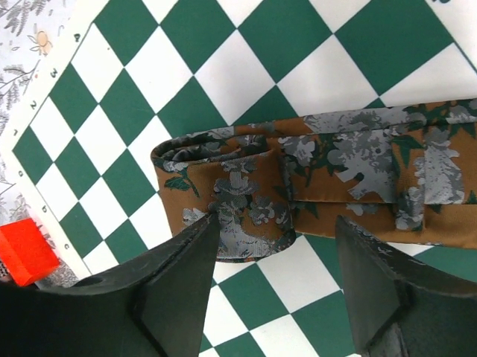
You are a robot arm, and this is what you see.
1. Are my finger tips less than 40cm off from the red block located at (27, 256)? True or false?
true
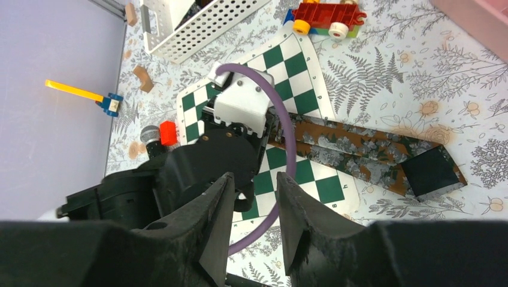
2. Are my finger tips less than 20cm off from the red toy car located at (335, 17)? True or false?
false
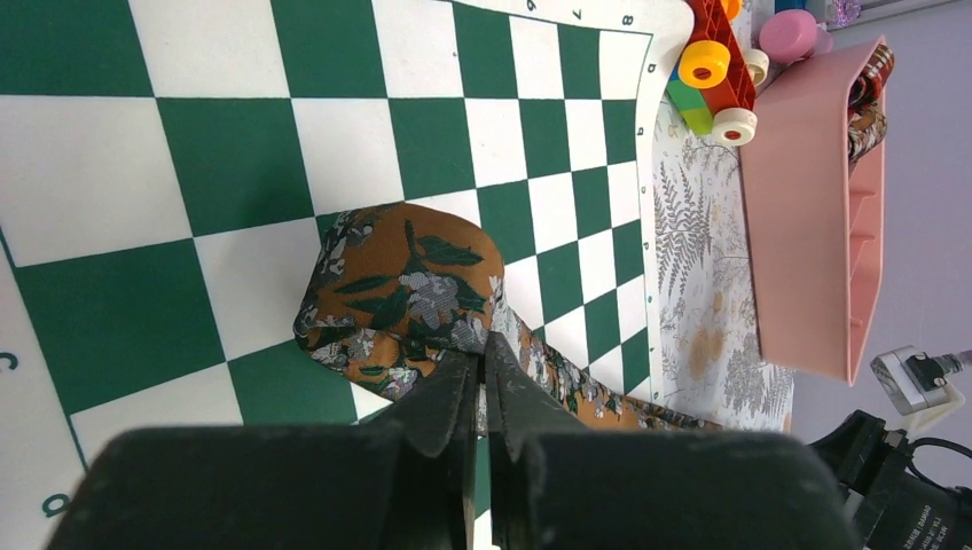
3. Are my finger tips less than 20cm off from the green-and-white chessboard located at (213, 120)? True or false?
true
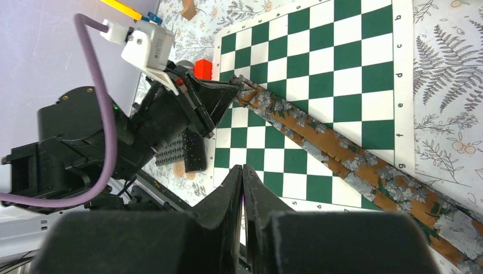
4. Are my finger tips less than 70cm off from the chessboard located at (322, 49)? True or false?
true
